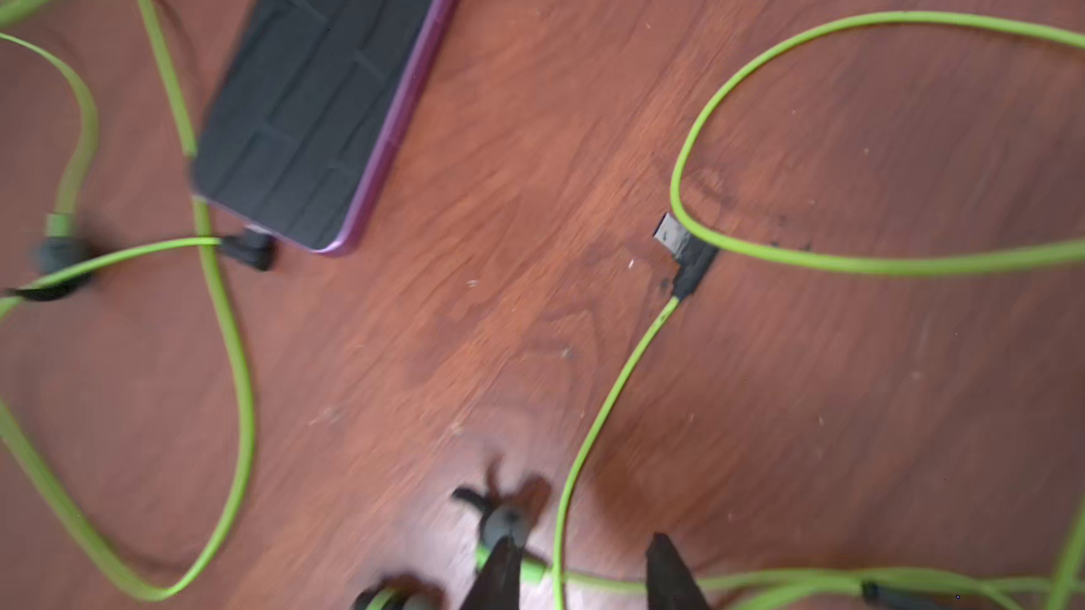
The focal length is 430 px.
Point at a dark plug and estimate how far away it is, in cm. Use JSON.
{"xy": [253, 251], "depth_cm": 14.2}
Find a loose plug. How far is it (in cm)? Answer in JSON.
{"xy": [686, 256], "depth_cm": 12.3}
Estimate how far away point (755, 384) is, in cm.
12.0
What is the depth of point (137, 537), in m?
0.143
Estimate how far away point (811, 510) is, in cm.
11.5
